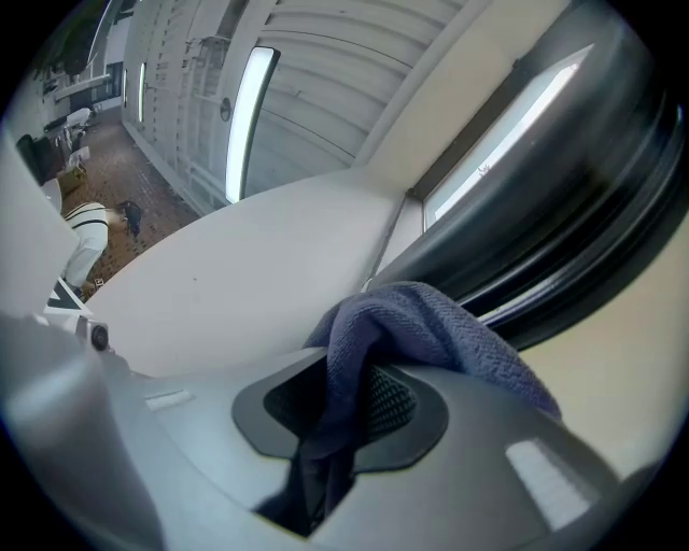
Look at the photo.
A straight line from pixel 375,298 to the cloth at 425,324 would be 3.1 cm long.
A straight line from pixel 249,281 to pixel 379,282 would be 15.9 cm long.
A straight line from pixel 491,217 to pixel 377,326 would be 9.3 cm long.
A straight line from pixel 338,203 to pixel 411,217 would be 26.5 cm long.
